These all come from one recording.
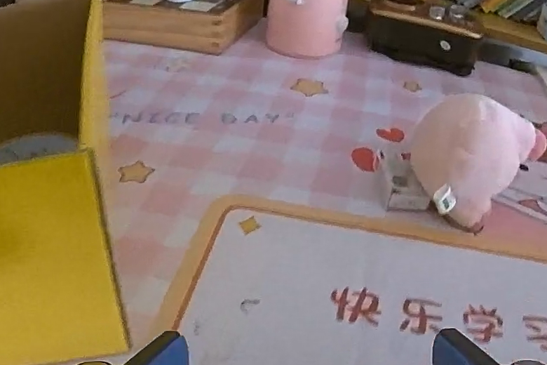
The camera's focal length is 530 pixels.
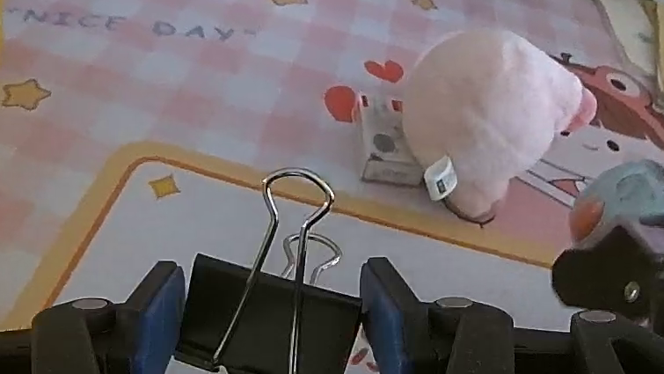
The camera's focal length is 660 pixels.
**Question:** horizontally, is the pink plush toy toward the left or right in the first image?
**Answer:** right

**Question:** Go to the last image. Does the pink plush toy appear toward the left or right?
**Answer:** right

